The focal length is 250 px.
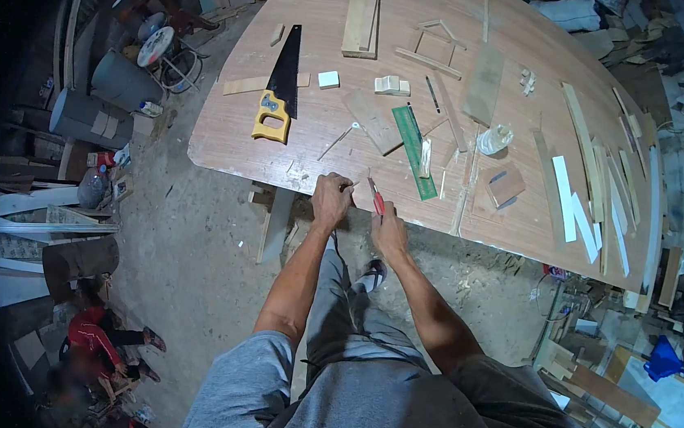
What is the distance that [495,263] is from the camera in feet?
4.40

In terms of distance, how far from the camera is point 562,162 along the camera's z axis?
1.852ft

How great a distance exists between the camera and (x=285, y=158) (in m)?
0.62

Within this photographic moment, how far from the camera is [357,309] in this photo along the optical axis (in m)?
1.08

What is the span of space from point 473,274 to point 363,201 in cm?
112.8

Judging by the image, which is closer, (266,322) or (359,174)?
(266,322)

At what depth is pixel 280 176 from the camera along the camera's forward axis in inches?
24.16

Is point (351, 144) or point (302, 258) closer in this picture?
point (302, 258)

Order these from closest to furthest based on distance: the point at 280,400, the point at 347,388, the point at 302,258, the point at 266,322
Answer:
the point at 280,400
the point at 347,388
the point at 266,322
the point at 302,258

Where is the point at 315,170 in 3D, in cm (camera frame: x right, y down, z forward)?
(-6.5, -10.7, 61.1)

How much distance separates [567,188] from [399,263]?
648 mm

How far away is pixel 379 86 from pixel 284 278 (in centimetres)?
52.0

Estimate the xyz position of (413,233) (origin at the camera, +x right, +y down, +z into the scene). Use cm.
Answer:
(38.3, 10.6, 131.9)

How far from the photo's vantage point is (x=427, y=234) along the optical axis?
4.342ft

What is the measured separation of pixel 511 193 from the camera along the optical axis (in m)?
0.59

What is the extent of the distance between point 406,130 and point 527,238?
0.49m

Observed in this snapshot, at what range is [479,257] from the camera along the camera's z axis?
134.9 centimetres

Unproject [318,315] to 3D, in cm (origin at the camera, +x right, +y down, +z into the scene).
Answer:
(-7.9, 31.2, 73.7)

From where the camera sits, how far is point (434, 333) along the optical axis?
36.9cm

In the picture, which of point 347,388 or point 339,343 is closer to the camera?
point 347,388

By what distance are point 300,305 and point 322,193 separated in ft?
0.79

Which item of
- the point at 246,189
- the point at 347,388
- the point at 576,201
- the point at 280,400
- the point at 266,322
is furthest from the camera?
the point at 246,189

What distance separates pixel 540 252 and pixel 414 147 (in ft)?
1.74
